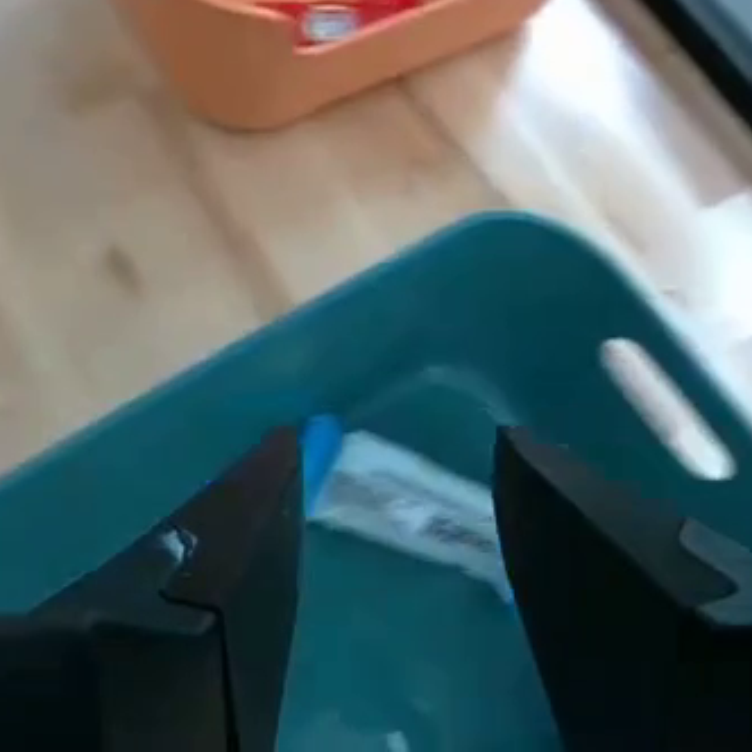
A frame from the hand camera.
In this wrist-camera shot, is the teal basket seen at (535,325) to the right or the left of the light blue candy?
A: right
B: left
A
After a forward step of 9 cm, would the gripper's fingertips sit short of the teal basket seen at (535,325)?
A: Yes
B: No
A
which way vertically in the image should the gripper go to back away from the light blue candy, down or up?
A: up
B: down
A
